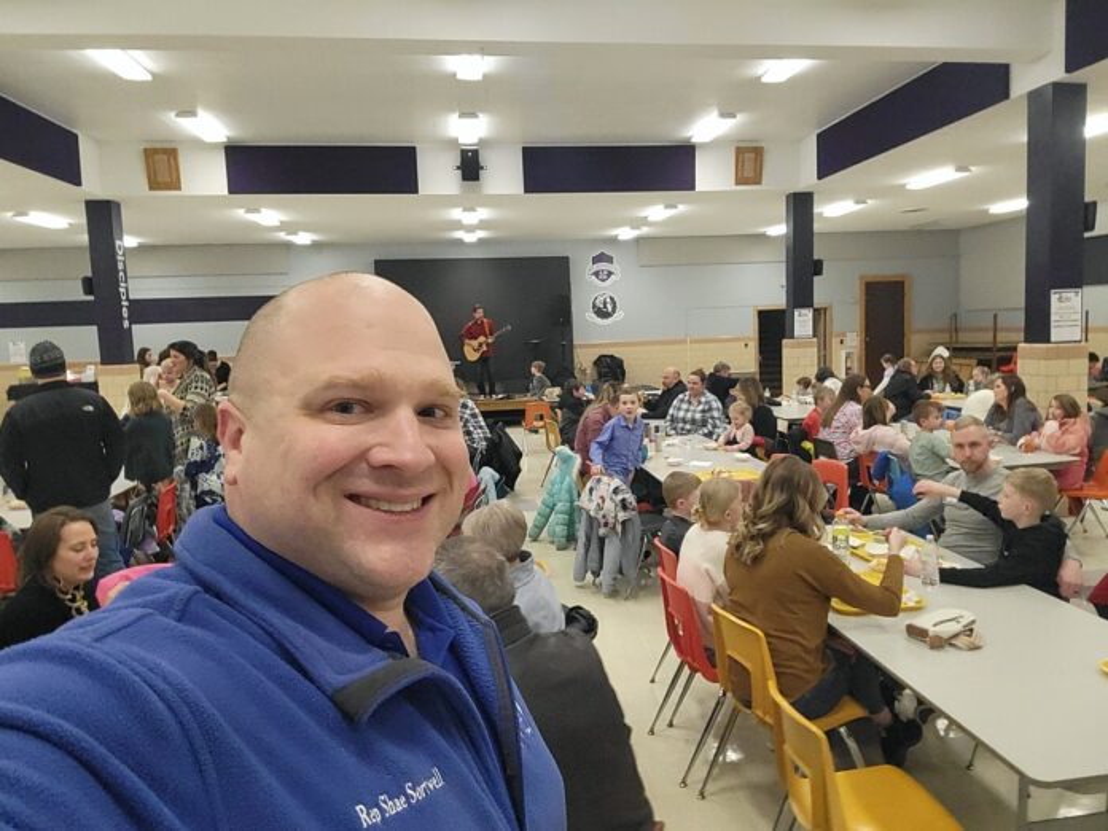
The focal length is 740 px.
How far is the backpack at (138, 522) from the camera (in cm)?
451.2
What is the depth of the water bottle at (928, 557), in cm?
293.0
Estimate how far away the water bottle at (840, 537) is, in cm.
334.8
